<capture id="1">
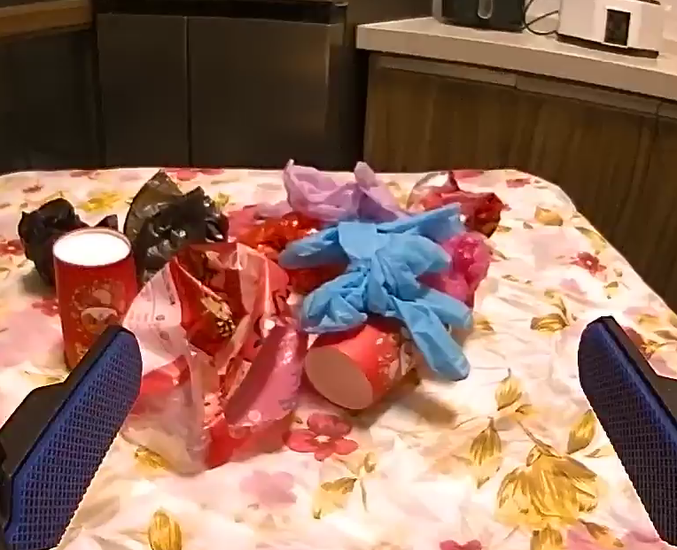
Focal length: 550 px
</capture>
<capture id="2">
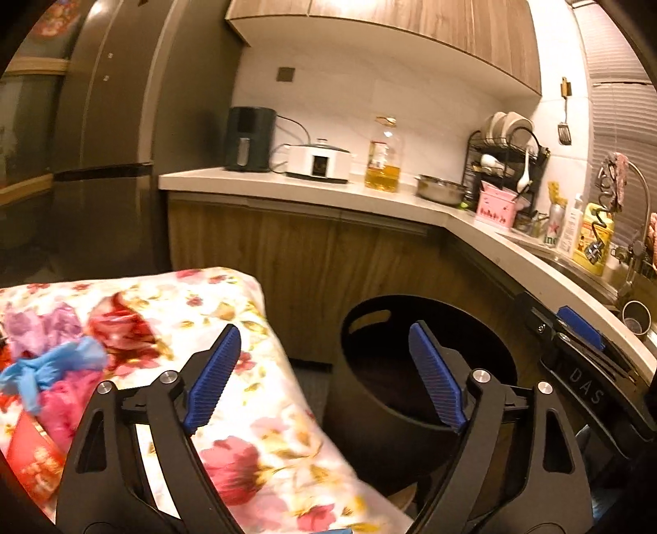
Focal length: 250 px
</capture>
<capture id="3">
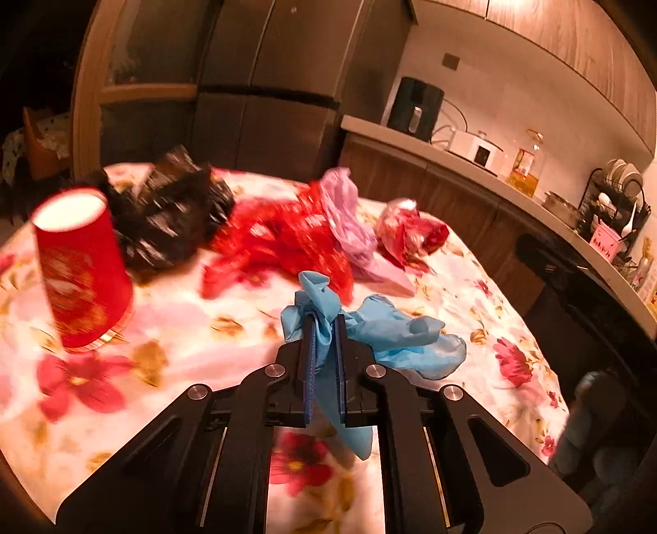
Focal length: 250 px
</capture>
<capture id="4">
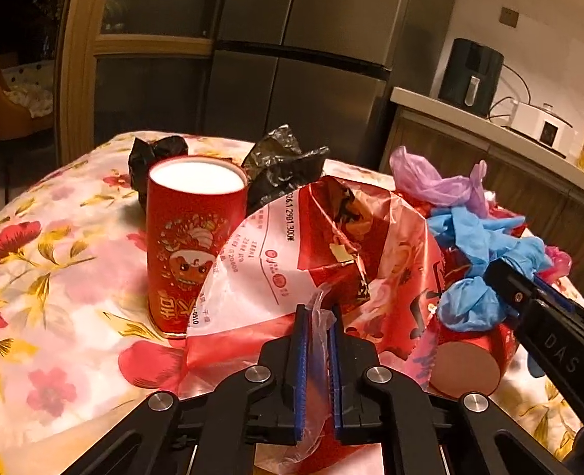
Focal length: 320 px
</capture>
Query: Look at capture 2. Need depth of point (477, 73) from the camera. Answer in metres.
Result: 0.814 meters
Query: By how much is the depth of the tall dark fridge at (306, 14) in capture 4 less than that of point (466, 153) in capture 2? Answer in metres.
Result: 0.357 meters
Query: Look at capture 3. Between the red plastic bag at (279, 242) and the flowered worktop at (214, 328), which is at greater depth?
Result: The red plastic bag
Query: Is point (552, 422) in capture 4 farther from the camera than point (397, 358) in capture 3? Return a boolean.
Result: True
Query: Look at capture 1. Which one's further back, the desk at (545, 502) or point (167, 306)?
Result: Point (167, 306)
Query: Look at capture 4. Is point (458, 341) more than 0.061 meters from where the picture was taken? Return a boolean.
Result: True
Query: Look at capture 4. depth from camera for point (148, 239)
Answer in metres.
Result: 0.154 meters
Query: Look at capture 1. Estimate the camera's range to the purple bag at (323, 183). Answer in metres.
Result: 0.436 meters
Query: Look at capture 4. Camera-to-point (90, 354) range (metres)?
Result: 0.134 meters
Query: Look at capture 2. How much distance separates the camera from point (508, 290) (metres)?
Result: 0.430 meters
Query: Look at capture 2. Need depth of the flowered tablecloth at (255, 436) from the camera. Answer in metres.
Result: 0.194 meters
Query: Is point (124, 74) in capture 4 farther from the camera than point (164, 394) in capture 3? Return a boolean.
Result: True
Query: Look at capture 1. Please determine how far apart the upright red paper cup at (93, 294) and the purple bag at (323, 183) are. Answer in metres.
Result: 0.207 meters
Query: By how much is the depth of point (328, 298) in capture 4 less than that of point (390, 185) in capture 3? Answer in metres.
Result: 0.748 meters
